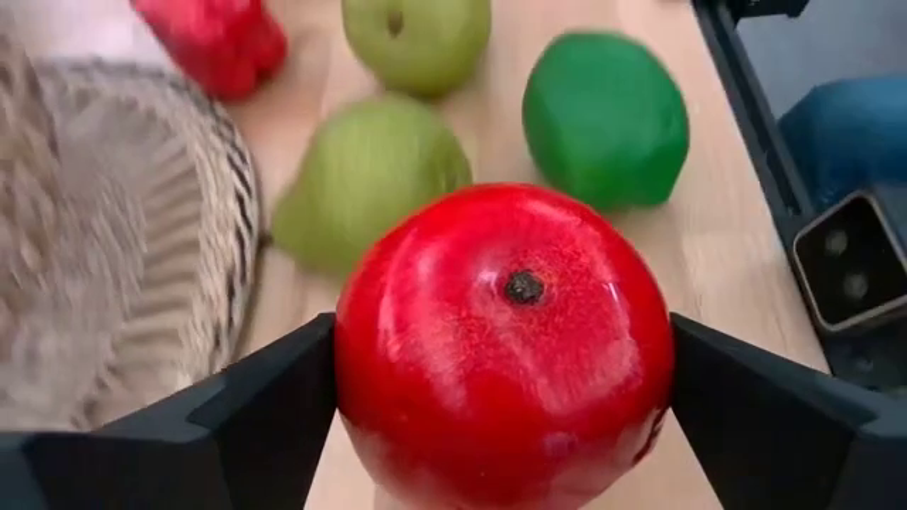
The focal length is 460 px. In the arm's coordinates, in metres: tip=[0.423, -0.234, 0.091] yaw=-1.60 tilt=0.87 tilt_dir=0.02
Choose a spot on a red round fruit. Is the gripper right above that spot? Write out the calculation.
Red round fruit: pixel (503, 340)
Spot straight below the gripper: (499, 339)
Gap right in the image ~ 0.000 m
Gap up in the image ~ -0.011 m
Image right, in the arm's axes = (cos(yaw), sin(yaw)) = (cos(-1.60), sin(-1.60)) = (-0.029, -1.000)
Image up, in the arm's axes = (-sin(yaw), cos(yaw)) = (1.000, -0.029)
Move = gap right * image right + gap up * image up = 0.000 * (-0.029, -1.000) + (-0.011) * (1.000, -0.029) = (-0.011, 0.000) m
Goal = tip + move = (0.423, -0.234) + (-0.011, 0.000) = (0.412, -0.234) m
Distance to move = sqrt((-0.011)**2 + 0.000**2) = 0.011 m
Lined up (within 0.02 m)? 0.011 < 0.02, so yes
